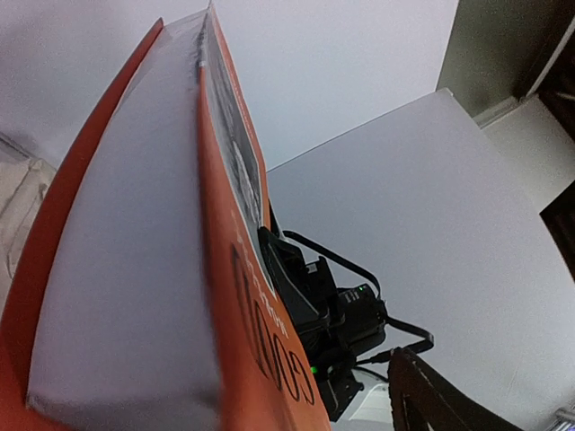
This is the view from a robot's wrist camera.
Q: As seen in the photo, which lies farther from the camera: point (424, 100) or point (513, 231)?
A: It would be point (424, 100).
Q: Depth-wise, which is further back, point (258, 83) or point (337, 130)?
A: That's point (337, 130).
Q: I'd like to know the distance between point (452, 188) and point (513, 231). A rough figure will do.
A: The distance is about 0.21 m.
Q: At what distance from the camera does point (295, 111) appear? A rough figure will do.
A: About 0.65 m.
Q: what is distance between point (337, 130) and point (516, 375)
A rough figure will do.
A: My estimate is 0.81 m.
Q: how far apart point (295, 111) and point (424, 100)
A rough figure will do.
A: Close to 0.45 m.
